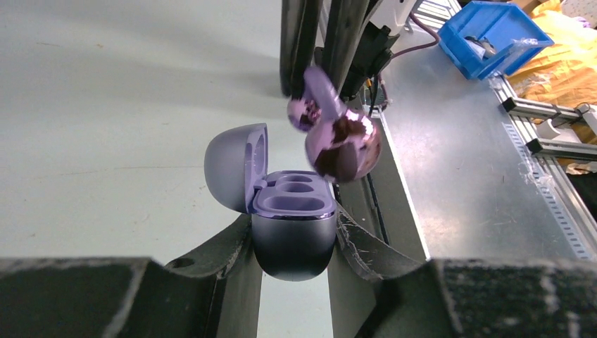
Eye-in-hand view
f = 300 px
Estimate the distance from the camera to the point at x=74, y=188.
13.0 inches.
Please tell me the depth of the point at x=581, y=24 as seen from the camera.
42.6 inches.
How far is the point at x=581, y=24 away from the point at x=357, y=257?
59.6 inches.
How far back from the lens is the point at x=259, y=113?
18.5 inches.
